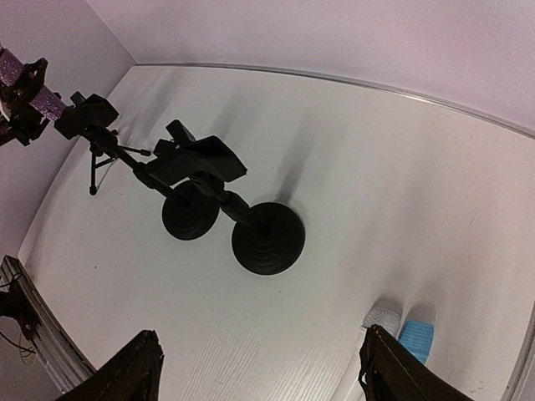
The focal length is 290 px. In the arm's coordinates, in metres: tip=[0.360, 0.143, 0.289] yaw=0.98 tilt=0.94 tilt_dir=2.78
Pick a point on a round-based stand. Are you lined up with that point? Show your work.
Round-based stand: at (268, 252)
Where the gripper would land if lowered vertically: (327, 331)
Offset right in the picture: about -0.074 m
Offset up in the picture: about 0.115 m
Picture right, in the arm's axes = (cos(yaw), sin(yaw)) = (cos(0.98), sin(0.98)) = (0.557, 0.830)
Picture up, in the arm's axes = (-sin(yaw), cos(yaw)) = (-0.830, 0.557)
Move = offset right * picture right + offset up * picture up = -0.074 * (0.557, 0.830) + 0.115 * (-0.830, 0.557) = (-0.137, 0.003) m
Goal = tip + move = (0.360, 0.143) + (-0.137, 0.003) = (0.223, 0.146) m
Length of the move = sqrt((-0.137)^2 + 0.003^2) = 0.137 m
Lined up (within 0.02 m)? 0.137 >= 0.02, so no
